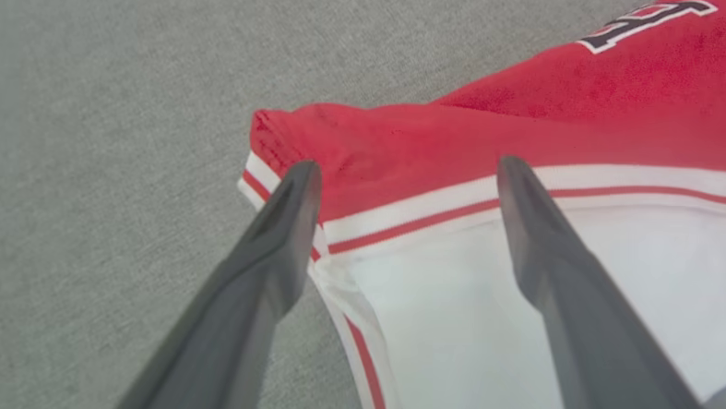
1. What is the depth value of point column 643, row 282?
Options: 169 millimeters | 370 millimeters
169 millimeters
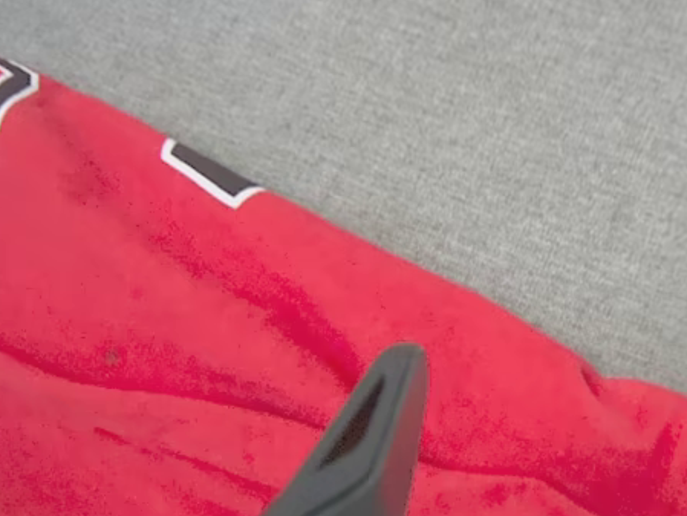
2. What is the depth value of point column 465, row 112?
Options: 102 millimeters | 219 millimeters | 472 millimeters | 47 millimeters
219 millimeters
